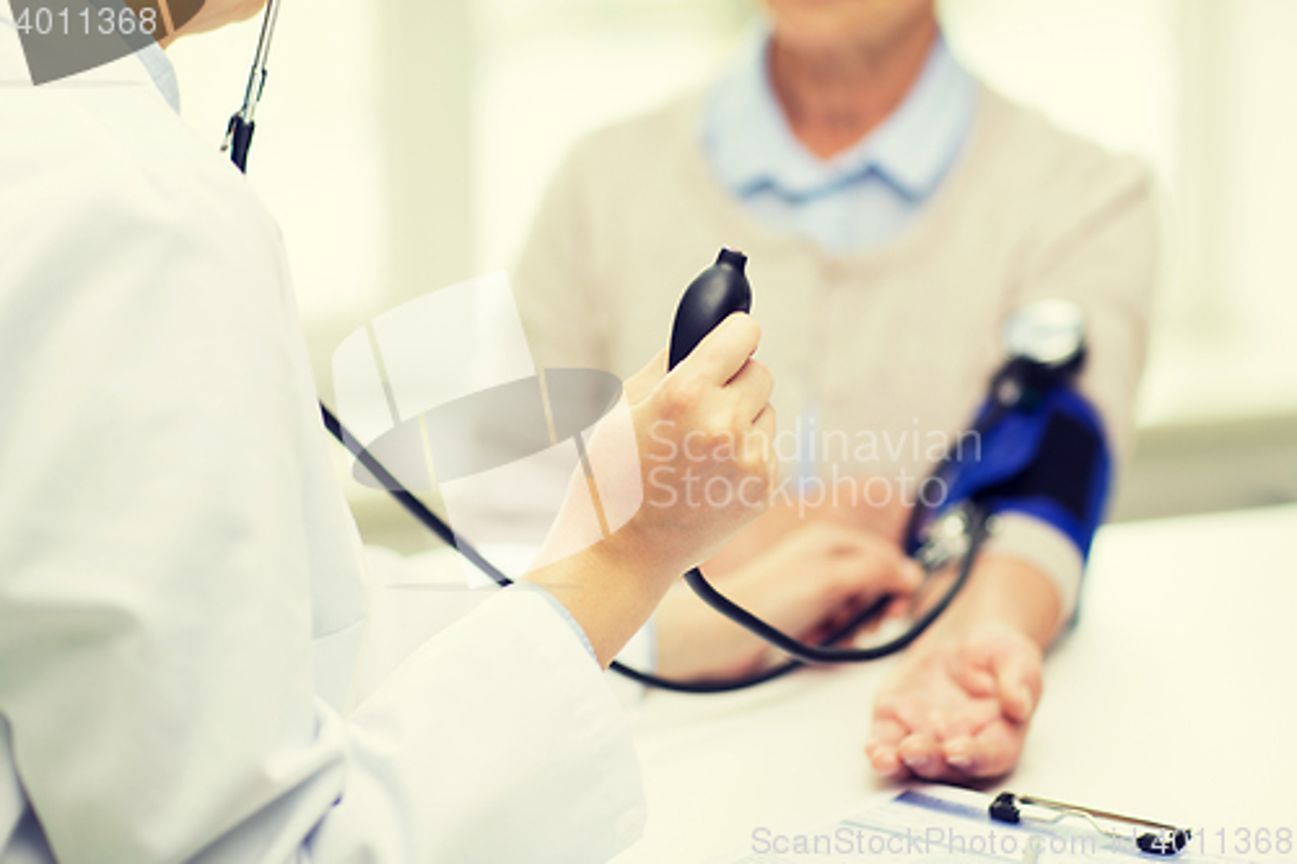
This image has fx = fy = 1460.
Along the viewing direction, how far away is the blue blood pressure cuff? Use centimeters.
101.5 centimeters
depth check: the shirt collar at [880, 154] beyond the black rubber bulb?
Yes
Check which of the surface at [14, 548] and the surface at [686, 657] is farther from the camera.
The surface at [686, 657]
